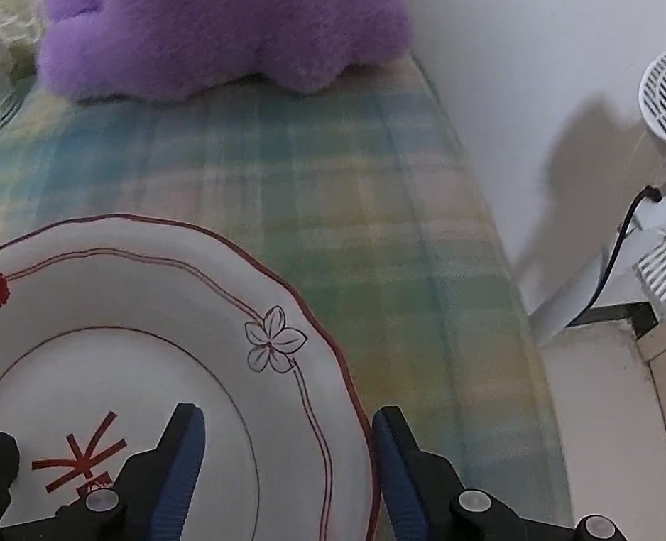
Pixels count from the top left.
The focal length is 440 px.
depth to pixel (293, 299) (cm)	12.6
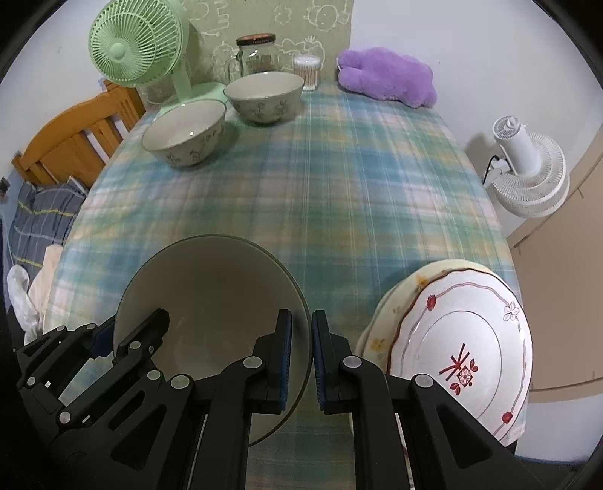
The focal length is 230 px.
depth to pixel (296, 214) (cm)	25.5
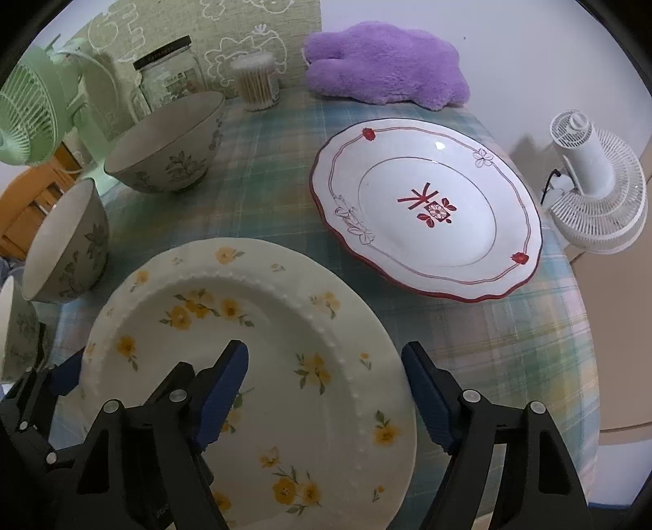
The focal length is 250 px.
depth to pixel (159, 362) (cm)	12.8
